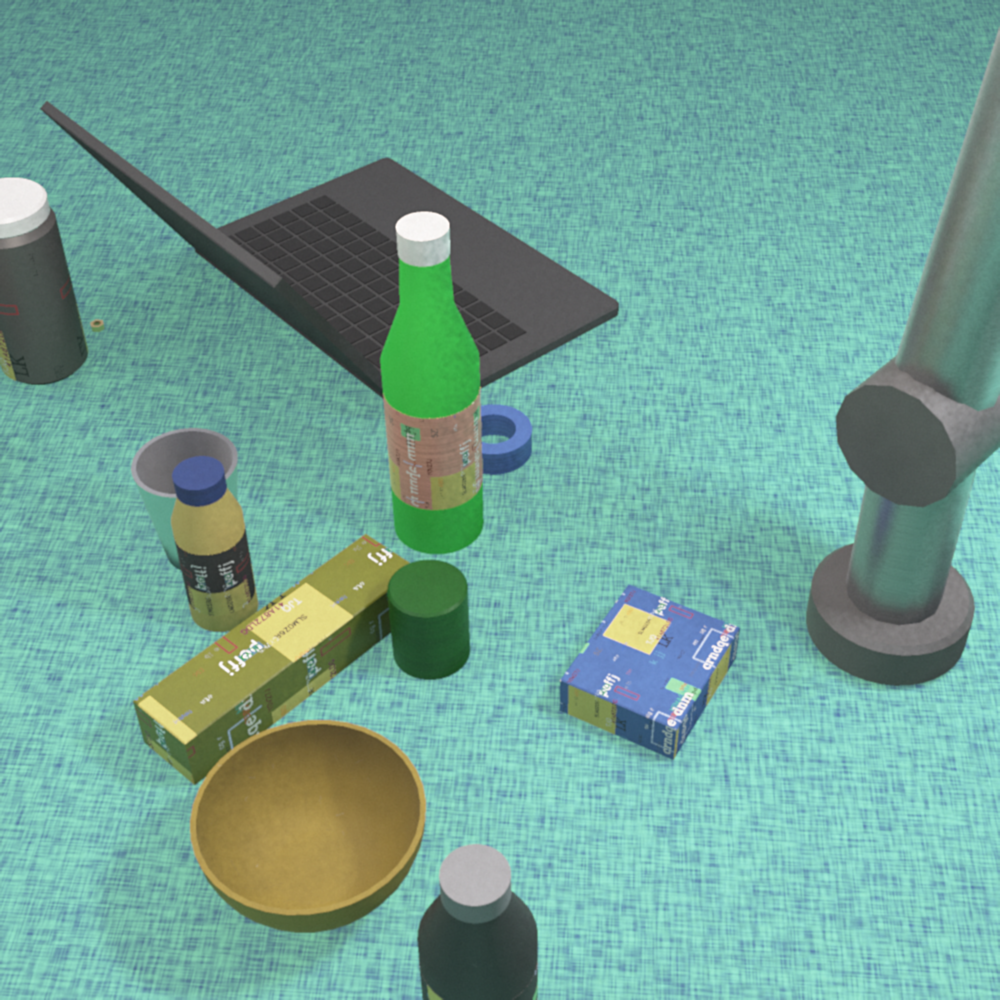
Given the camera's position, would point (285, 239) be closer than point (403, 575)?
No

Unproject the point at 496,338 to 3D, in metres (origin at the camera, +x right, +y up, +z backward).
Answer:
(-0.003, 0.122, -1.141)

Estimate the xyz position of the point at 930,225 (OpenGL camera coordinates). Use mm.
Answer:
(362, 231, -1273)

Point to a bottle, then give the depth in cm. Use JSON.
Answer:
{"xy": [432, 399], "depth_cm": 90.2}

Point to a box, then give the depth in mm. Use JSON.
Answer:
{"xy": [270, 660], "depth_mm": 872}

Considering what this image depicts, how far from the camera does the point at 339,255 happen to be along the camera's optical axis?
48.31 inches

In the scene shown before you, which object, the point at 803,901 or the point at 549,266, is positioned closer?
the point at 803,901

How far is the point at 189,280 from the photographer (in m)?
1.23

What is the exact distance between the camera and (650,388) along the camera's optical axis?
111.5 cm

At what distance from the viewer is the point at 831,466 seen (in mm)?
1048

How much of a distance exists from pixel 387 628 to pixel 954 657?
34.1cm

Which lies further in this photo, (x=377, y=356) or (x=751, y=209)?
(x=751, y=209)

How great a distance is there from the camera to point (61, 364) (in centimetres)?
111.6

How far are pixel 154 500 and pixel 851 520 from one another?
0.45 m

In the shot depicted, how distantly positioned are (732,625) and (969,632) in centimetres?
15.5

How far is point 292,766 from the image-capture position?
2.719 ft

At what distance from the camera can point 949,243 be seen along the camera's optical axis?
2.379 ft

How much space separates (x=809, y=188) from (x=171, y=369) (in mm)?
574

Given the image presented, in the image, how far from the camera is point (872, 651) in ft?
2.90
